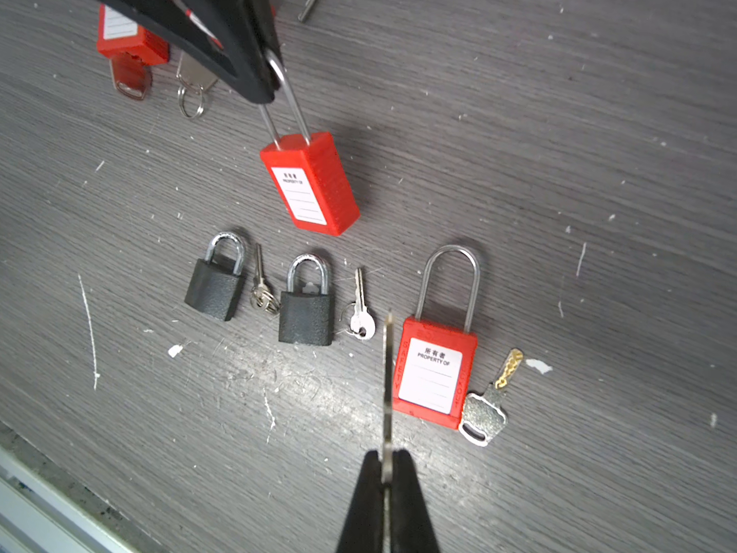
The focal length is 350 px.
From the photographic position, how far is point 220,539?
0.763ft

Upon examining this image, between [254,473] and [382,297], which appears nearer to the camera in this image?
[382,297]

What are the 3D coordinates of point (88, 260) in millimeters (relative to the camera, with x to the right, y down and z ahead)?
(-204, -11, 265)

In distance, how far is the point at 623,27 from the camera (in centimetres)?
17.1

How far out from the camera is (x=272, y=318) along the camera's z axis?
22.4 cm

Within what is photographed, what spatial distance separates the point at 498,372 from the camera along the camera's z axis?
0.609ft

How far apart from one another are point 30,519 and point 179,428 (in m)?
0.149

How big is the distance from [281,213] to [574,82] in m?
0.181

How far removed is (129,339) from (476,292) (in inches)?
9.39

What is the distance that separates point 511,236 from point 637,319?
73mm

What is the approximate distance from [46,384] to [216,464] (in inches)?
6.05

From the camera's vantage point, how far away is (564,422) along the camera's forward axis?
17.7 cm

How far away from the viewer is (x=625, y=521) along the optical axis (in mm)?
169

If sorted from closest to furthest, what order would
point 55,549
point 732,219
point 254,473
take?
point 732,219
point 254,473
point 55,549

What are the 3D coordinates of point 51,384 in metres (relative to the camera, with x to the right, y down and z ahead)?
(-0.236, 0.075, 0.273)

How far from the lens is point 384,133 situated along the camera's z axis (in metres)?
0.205

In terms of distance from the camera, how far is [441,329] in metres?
0.175

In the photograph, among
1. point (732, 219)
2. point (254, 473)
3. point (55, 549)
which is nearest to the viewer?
point (732, 219)

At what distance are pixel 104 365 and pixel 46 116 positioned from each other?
185mm

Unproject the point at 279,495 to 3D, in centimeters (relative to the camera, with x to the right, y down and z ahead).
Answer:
(-5.5, 12.7, 22.1)

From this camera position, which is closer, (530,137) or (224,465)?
(530,137)

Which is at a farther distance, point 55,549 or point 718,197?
point 55,549

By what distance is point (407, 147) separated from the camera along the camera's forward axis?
201 millimetres
